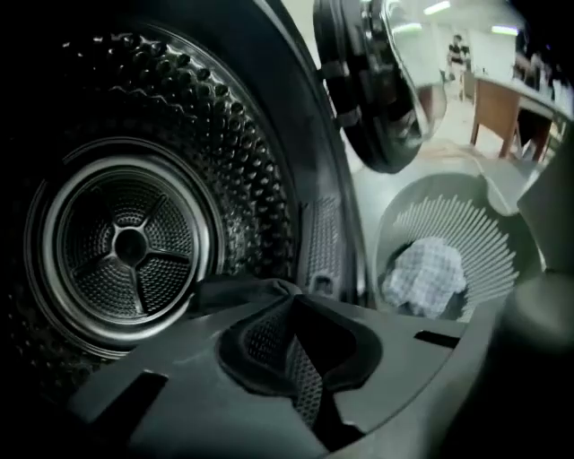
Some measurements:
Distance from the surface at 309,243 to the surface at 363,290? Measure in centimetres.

About 9.7 centimeters, straight-line.

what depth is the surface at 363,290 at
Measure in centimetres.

The surface at 363,290 sits about 15.9 centimeters away.

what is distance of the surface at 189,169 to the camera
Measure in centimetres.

The camera is 36.5 centimeters from the surface at 189,169.

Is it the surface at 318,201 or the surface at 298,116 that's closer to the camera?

The surface at 298,116, it seems.

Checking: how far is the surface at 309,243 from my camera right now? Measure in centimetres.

18.2 centimeters.

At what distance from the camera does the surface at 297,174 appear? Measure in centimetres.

The depth is 20.5 centimeters.

